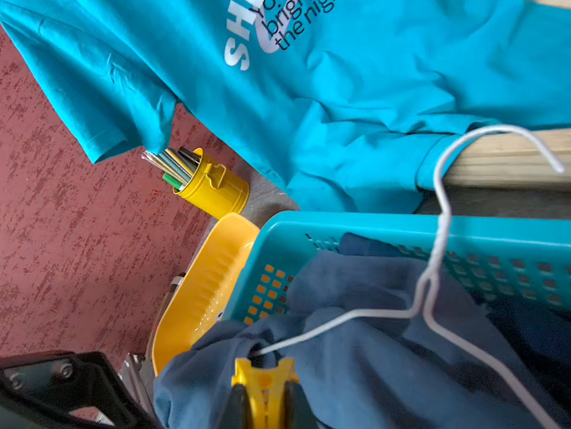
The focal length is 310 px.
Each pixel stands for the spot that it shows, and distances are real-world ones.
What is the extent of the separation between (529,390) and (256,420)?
5.31 inches

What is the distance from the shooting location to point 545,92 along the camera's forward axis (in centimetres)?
27.9

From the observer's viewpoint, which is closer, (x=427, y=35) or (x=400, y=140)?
(x=400, y=140)

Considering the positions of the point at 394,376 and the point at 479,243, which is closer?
the point at 394,376

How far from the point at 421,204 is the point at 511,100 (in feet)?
0.369

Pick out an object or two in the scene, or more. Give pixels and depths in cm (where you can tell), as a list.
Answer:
- yellow plastic clothespin (263,411): 8.1 cm
- white wire hanger (425,291)

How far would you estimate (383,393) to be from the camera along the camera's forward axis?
0.147m

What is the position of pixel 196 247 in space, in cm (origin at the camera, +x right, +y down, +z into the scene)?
(-22.6, 7.7, 75.7)

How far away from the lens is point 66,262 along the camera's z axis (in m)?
0.588

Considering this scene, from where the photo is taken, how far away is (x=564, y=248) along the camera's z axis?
15.0cm

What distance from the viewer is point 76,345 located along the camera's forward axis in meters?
0.611

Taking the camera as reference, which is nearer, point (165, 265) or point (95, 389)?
point (95, 389)

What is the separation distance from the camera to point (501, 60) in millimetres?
322

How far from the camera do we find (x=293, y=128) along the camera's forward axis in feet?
1.377

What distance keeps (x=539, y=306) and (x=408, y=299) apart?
0.211ft

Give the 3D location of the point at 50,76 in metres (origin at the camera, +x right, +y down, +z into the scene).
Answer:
(-0.230, -0.125, 0.290)

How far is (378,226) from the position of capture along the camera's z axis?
0.719 ft

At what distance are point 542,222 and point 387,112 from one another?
238mm
